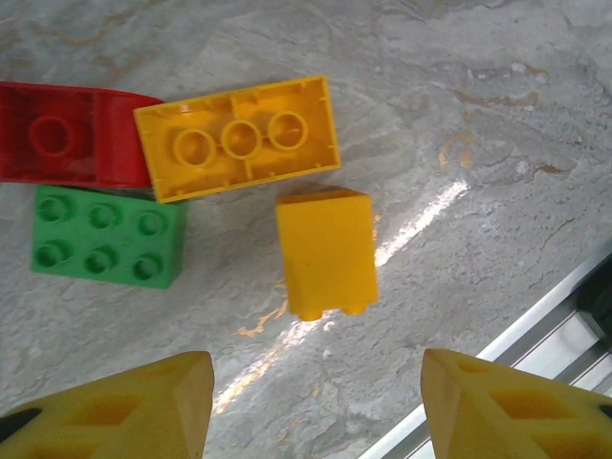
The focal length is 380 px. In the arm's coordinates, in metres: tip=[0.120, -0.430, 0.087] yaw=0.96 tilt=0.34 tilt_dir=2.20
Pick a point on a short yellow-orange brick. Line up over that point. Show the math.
Short yellow-orange brick: pixel (325, 251)
Spot straight below the gripper: (304, 318)
Gap right in the image ≈ 0.007 m
Gap up in the image ≈ 0.023 m
Image right, in the arm's axes = (cos(yaw), sin(yaw)) = (cos(0.96), sin(0.96)) = (0.574, 0.819)
Image up, in the arm's axes = (-sin(yaw), cos(yaw)) = (-0.819, 0.574)
Move = gap right · image right + gap up · image up = 0.007 · (0.574, 0.819) + 0.023 · (-0.819, 0.574) = (-0.015, 0.019) m
Goal = tip + move = (0.120, -0.430) + (-0.015, 0.019) = (0.105, -0.411) m
Length of the move = √((-0.015)² + 0.019²) = 0.024 m
Lined up to begin with (within 0.02 m)? 0.024 ≥ 0.02, so no
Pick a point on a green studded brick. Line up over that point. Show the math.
Green studded brick: pixel (105, 234)
Spot straight below the gripper: (304, 318)
Gap right in the image ≈ -0.069 m
Gap up in the image ≈ 0.029 m
Image right, in the arm's axes = (cos(yaw), sin(yaw)) = (cos(0.96), sin(0.96)) = (0.574, 0.819)
Image up, in the arm's axes = (-sin(yaw), cos(yaw)) = (-0.819, 0.574)
Move = gap right · image right + gap up · image up = -0.069 · (0.574, 0.819) + 0.029 · (-0.819, 0.574) = (-0.063, -0.040) m
Goal = tip + move = (0.120, -0.430) + (-0.063, -0.040) = (0.057, -0.470) m
Length of the move = √((-0.063)² + (-0.040)²) = 0.075 m
Lined up to begin with (within 0.02 m)? 0.075 ≥ 0.02, so no
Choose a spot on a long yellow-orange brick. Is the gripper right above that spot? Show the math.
Long yellow-orange brick: pixel (239, 139)
Spot straight below the gripper: (304, 318)
Gap right in the image ≈ -0.021 m
Gap up in the image ≈ 0.062 m
Image right, in the arm's axes = (cos(yaw), sin(yaw)) = (cos(0.96), sin(0.96)) = (0.574, 0.819)
Image up, in the arm's axes = (-sin(yaw), cos(yaw)) = (-0.819, 0.574)
Move = gap right · image right + gap up · image up = -0.021 · (0.574, 0.819) + 0.062 · (-0.819, 0.574) = (-0.063, 0.018) m
Goal = tip + move = (0.120, -0.430) + (-0.063, 0.018) = (0.057, -0.412) m
Length of the move = √((-0.063)² + 0.018²) = 0.066 m
Lined up (within 0.02 m)? 0.066 ≥ 0.02, so no
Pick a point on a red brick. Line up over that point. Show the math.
Red brick: pixel (67, 145)
Spot straight below the gripper: (304, 318)
Gap right in the image ≈ -0.078 m
Gap up in the image ≈ 0.060 m
Image right, in the arm's axes = (cos(yaw), sin(yaw)) = (cos(0.96), sin(0.96)) = (0.574, 0.819)
Image up, in the arm's axes = (-sin(yaw), cos(yaw)) = (-0.819, 0.574)
Move = gap right · image right + gap up · image up = -0.078 · (0.574, 0.819) + 0.060 · (-0.819, 0.574) = (-0.094, -0.029) m
Goal = tip + move = (0.120, -0.430) + (-0.094, -0.029) = (0.026, -0.459) m
Length of the move = √((-0.094)² + (-0.029)²) = 0.098 m
Lined up to begin with (within 0.02 m)? 0.098 ≥ 0.02, so no
